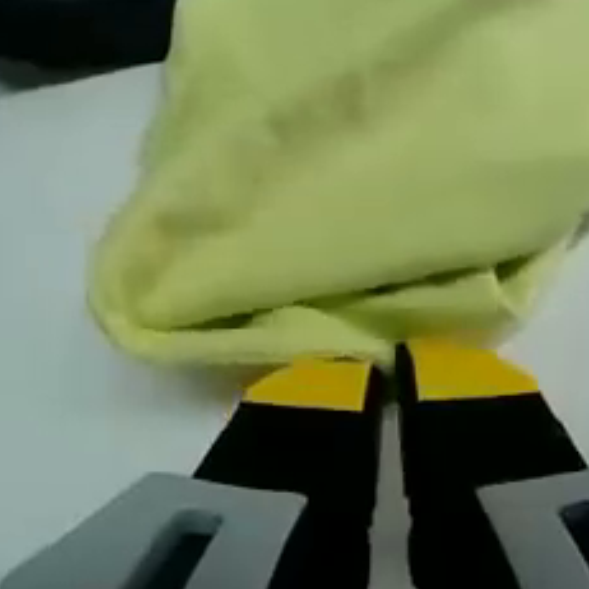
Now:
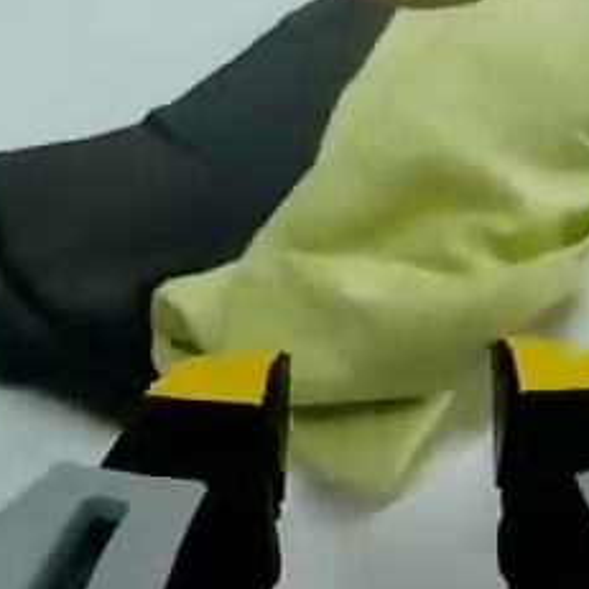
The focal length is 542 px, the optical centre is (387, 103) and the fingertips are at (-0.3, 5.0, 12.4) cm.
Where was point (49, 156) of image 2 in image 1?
out of view
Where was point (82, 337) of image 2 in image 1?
[17, 8]
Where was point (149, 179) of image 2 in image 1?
out of view
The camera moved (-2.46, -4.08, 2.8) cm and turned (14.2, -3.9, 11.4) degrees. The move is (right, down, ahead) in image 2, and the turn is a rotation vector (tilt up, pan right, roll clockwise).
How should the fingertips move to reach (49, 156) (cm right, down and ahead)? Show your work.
Same point in image 1: out of view, so can't triangulate
Depth by eye ≈ 18.5 cm
Right of the camera ≈ -13.4 cm
Down from the camera ≈ 2.1 cm
From the fingertips = (right, down, depth) − fingertips = (-13.4, 2.1, 18.5) − (-0.3, 5.0, 12.4) = (-13.1, -2.9, 6.1) cm
Between the fingers? no
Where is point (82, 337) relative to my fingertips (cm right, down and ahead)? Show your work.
Same point in image 1: (17, 8)
Lens distortion: too large to triangulate
Depth by eye ≈ 13.2 cm
Right of the camera ≈ -9.1 cm
Down from the camera ≈ 7.0 cm
From the fingertips = (right, down, depth) − fingertips = (-9.1, 7.0, 13.2) − (-0.3, 5.0, 12.4) = (-8.8, 2.0, 0.8) cm
Between the fingers? no
